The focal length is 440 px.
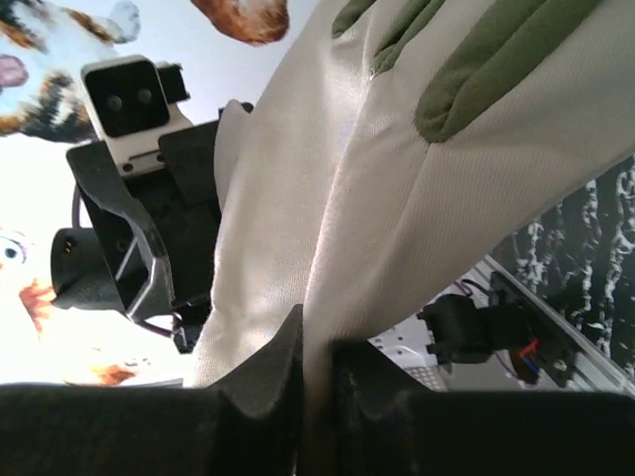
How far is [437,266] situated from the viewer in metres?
0.098

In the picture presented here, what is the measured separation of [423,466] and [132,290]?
0.212 metres

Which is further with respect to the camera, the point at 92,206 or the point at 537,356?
the point at 537,356

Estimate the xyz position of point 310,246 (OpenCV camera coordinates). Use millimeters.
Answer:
(-2, 3, 137)

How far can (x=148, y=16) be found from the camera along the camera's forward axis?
0.667 m

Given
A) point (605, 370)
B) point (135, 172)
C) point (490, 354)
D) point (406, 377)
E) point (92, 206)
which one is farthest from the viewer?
point (490, 354)

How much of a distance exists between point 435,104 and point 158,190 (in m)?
0.202

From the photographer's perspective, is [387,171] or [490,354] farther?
[490,354]

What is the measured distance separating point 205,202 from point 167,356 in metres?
0.755

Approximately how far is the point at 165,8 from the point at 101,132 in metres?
0.500

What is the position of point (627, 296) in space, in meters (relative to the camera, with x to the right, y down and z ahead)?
(0.304, 0.057, 0.412)

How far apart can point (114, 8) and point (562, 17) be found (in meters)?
0.727

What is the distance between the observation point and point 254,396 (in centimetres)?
7.0

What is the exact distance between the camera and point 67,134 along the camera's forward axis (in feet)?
2.325

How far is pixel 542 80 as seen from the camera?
0.090 m

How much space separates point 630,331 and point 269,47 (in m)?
0.630

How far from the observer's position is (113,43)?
67.2 centimetres

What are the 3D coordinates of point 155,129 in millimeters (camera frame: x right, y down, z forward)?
(-102, -69, 280)

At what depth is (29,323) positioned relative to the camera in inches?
32.60

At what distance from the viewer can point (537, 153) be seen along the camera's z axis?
0.092 metres

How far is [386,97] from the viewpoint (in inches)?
4.17

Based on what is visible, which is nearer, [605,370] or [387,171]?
[387,171]

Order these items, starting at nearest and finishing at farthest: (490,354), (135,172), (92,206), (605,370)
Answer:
(92,206) < (135,172) < (605,370) < (490,354)
